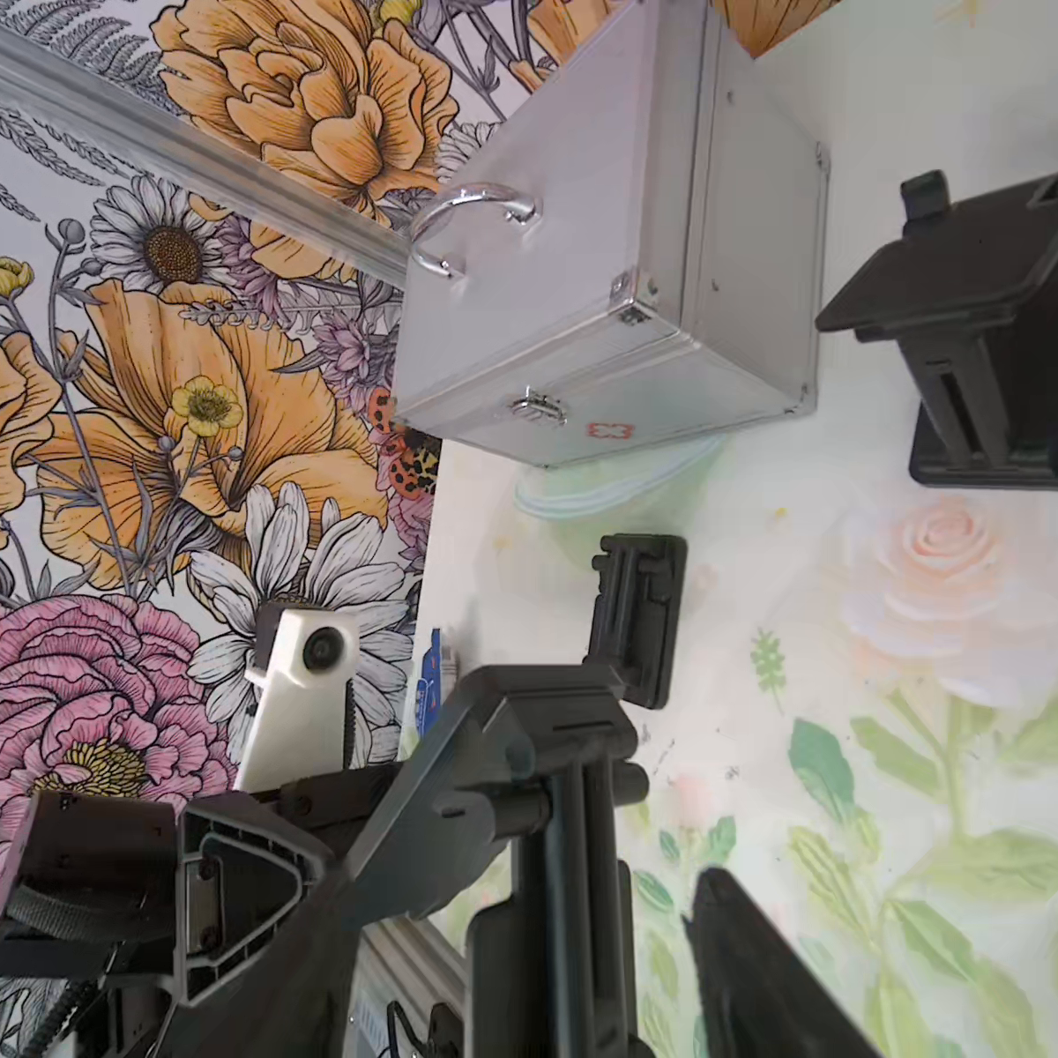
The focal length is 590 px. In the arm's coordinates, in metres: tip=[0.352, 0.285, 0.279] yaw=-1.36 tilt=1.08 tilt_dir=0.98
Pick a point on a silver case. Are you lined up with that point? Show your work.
Silver case: at (623, 317)
Spot straight below the gripper: (1031, 773)
Gap right in the picture ~ -0.084 m
Gap up in the picture ~ 0.186 m
Picture right, in the arm's axes = (cos(yaw), sin(yaw)) = (cos(-1.36), sin(-1.36)) = (0.209, -0.978)
Picture up, in the arm's axes = (-sin(yaw), cos(yaw)) = (0.978, 0.209)
Move = gap right * picture right + gap up * picture up = -0.084 * (0.209, -0.978) + 0.186 * (0.978, 0.209) = (0.164, 0.121) m
Goal = tip + move = (0.352, 0.285) + (0.164, 0.121) = (0.516, 0.406) m
Distance to move = sqrt(0.164**2 + 0.121**2) = 0.204 m
Lined up (within 0.02 m)? 0.204 >= 0.02, so no
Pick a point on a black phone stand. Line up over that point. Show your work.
Black phone stand: at (1000, 288)
Spot straight below the gripper: (1031, 773)
Gap right in the picture ~ 0.040 m (measured parallel to the ground, though from here the point appears left of the landing spot)
Gap up in the picture ~ 0.148 m
Picture right, in the arm's axes = (cos(yaw), sin(yaw)) = (cos(-1.36), sin(-1.36)) = (0.209, -0.978)
Picture up, in the arm's axes = (-sin(yaw), cos(yaw)) = (0.978, 0.209)
Move = gap right * picture right + gap up * picture up = 0.040 * (0.209, -0.978) + 0.148 * (0.978, 0.209) = (0.153, -0.008) m
Goal = tip + move = (0.352, 0.285) + (0.153, -0.008) = (0.505, 0.277) m
Distance to move = sqrt(0.153**2 + (-0.008)**2) = 0.153 m
Lined up to begin with (within 0.02 m)? 0.153 >= 0.02, so no
